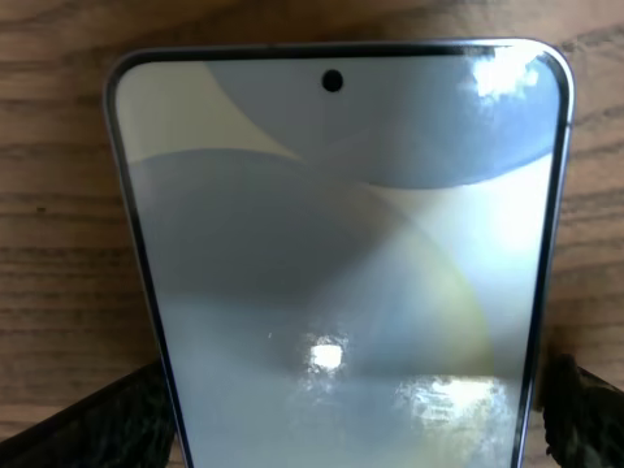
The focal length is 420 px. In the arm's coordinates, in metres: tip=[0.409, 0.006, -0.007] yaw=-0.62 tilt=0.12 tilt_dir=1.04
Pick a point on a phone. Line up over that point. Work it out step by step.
Phone: pixel (341, 168)
Going straight down, the gripper lands at: (365, 384)
Gap right in the image ≈ -0.005 m
Gap up in the image ≈ 0.050 m
Image right, in the arm's axes = (cos(yaw), sin(yaw)) = (cos(-0.62), sin(-0.62)) = (0.814, -0.581)
Image up, in the arm's axes = (-sin(yaw), cos(yaw)) = (0.581, 0.814)
Move = gap right × image right + gap up × image up = -0.005 × (0.814, -0.581) + 0.050 × (0.581, 0.814) = (0.025, 0.044) m
Target = tip + move = (0.409, 0.006) + (0.025, 0.044) = (0.434, 0.050) m
Length of the move = √(0.025² + 0.044²) = 0.051 m
Lined up before moving (within 0.02 m)? 0.051 ≥ 0.02, so no
